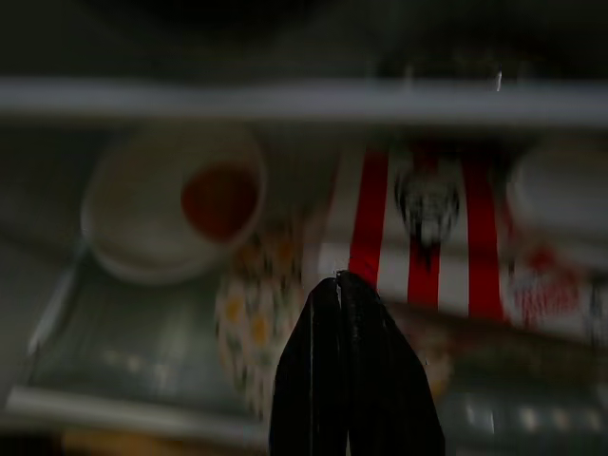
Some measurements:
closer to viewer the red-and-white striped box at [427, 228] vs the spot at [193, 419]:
the red-and-white striped box at [427, 228]
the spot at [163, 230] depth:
27.4 cm
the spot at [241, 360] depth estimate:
23.4 cm
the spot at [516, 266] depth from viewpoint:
16.3 cm
